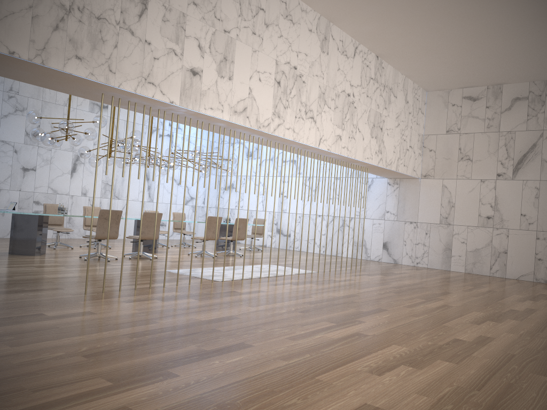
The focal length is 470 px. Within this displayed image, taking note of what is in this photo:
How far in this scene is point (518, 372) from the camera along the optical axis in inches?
153

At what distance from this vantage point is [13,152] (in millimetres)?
12340

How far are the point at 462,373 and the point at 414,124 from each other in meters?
10.1

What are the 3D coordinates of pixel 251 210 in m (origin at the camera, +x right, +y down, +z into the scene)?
(-0.81, 0.18, 17.26)

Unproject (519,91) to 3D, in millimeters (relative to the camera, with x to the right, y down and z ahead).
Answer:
(6276, -2896, 12085)

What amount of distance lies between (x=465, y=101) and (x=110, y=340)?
11798 mm

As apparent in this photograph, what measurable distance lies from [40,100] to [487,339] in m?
12.4

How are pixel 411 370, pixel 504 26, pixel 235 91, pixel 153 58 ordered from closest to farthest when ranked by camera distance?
1. pixel 411 370
2. pixel 153 58
3. pixel 235 91
4. pixel 504 26

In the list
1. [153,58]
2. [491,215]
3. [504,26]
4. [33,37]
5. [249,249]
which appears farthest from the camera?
[249,249]

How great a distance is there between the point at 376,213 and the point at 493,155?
361cm

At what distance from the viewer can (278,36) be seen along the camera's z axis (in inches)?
315

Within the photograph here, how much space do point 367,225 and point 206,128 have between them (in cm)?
778

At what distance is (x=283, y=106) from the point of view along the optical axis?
8213 millimetres

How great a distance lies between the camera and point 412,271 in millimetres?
11852

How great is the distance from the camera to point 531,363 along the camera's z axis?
4.18 metres

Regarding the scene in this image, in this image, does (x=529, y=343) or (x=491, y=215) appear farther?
(x=491, y=215)

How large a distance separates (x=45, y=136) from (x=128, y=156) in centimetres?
176

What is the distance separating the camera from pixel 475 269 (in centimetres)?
1245

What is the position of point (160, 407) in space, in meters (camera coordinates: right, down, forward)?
(-0.64, 1.14, 2.68)

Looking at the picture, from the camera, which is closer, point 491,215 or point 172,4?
point 172,4

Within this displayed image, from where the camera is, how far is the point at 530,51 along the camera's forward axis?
32.8 feet

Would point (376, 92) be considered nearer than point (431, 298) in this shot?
No

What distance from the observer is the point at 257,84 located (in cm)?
764
